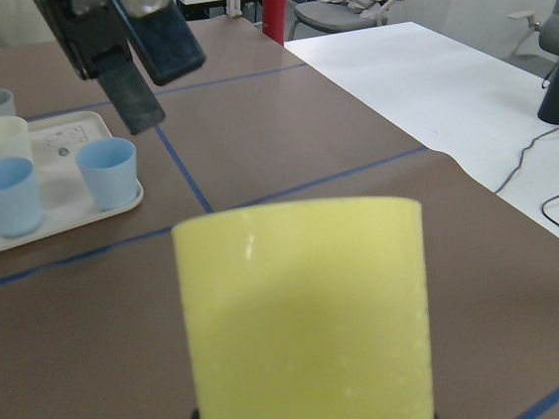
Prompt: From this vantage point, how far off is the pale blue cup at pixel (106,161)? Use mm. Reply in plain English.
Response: Measured from the camera, the pale blue cup at pixel (106,161) is 634 millimetres away.

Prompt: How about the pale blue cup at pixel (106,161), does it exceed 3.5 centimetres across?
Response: Yes.

